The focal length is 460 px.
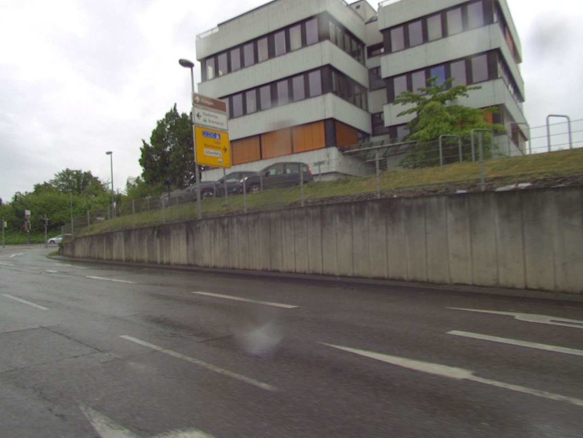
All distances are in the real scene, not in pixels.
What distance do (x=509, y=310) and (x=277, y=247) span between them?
6509 mm

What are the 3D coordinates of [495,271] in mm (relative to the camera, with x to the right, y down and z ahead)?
(4180, 1060, 9971)

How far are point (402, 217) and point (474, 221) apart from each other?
5.40 ft

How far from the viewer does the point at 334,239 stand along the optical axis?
1263 cm

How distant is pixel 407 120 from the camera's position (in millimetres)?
30038

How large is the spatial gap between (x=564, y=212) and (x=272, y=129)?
72.0 feet

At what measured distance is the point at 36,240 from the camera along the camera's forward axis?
70.4 m

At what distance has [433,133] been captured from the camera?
24745 millimetres

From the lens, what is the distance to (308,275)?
13122 mm

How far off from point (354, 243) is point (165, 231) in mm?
9088

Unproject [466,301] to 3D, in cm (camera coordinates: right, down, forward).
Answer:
(373, 172, 1026)

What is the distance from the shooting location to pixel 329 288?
12.3 m

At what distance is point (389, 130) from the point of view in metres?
31.1

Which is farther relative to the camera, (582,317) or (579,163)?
(579,163)

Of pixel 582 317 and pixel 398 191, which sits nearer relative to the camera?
pixel 582 317

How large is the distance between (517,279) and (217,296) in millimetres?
9509

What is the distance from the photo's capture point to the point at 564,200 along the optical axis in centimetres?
920

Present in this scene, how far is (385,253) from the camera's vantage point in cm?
1160

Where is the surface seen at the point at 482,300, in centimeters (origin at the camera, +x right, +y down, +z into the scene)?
(375, 157, 950)

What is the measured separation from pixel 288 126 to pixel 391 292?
63.5ft

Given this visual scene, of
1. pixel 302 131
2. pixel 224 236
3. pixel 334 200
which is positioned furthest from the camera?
pixel 302 131

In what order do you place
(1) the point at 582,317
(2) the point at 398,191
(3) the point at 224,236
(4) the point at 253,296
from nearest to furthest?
(1) the point at 582,317 < (2) the point at 398,191 < (4) the point at 253,296 < (3) the point at 224,236

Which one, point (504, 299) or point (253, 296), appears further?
point (253, 296)
